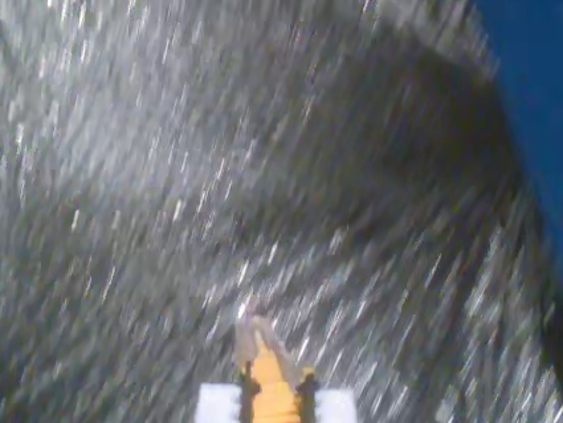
**I'm checking: the spot at (224, 40) further than 30 in from the camera?**
Nope.

**distance from camera to the spot at (464, 48) (inches)? Digits only.**
17.3

**Could you tell me how far apart the spot at (256, 312) and the spot at (224, 40) really are (inches)? Digits only.**
5.5

**Compute the depth of the spot at (304, 47) in camera coordinates. (in inches) Digits only.**
16.8

**Under 33 in from the camera, the spot at (496, 211)?**
Yep.

**What's the camera's distance to the spot at (510, 215) (inches)? Digits only.**
16.9

**Determine whether the spot at (229, 329) is located at a distance greater than 22 in from the camera.**
Nope.

